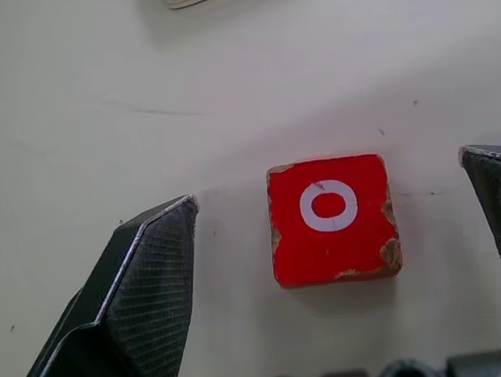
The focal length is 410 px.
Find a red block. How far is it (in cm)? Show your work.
Location: (334, 231)
Edges: (326, 159), (339, 280)
Span in the image = sqrt((339 - 326)**2 + (280 - 159)**2) = 122 px
Real span ~ 3.0 cm
Depth = focal length * real span / span in the image = 410 * 3.0 / 122 = 10.1 cm
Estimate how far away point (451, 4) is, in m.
0.14
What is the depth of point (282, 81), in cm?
13.1
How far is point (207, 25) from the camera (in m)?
0.14
